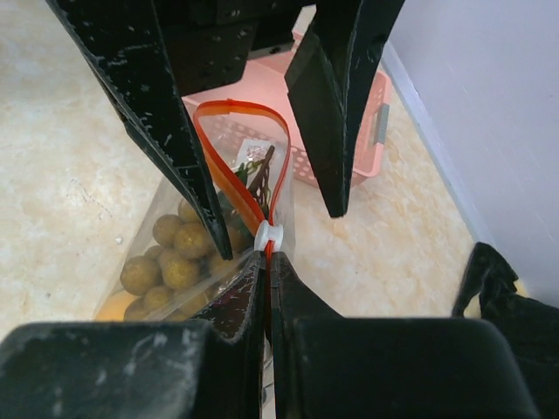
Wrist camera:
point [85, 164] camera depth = 430 millimeters
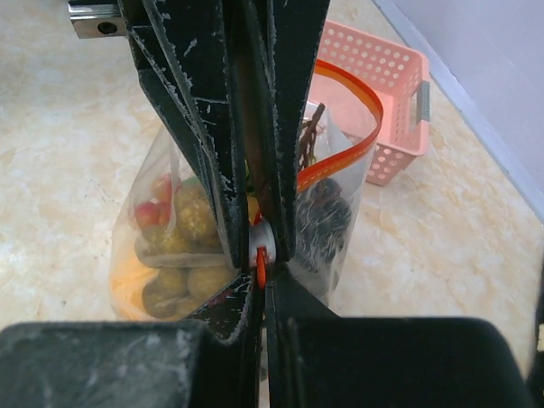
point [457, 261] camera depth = 443 millimeters
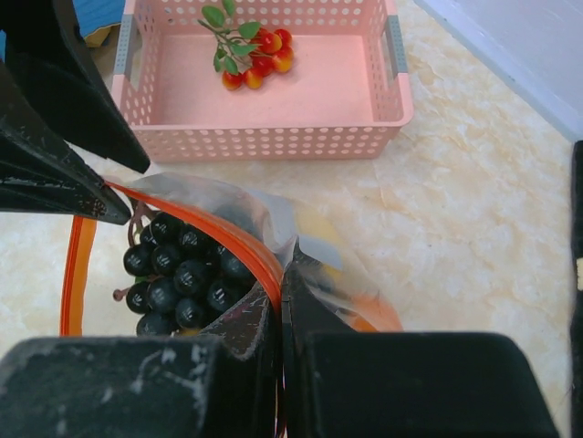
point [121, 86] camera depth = 350 millimeters
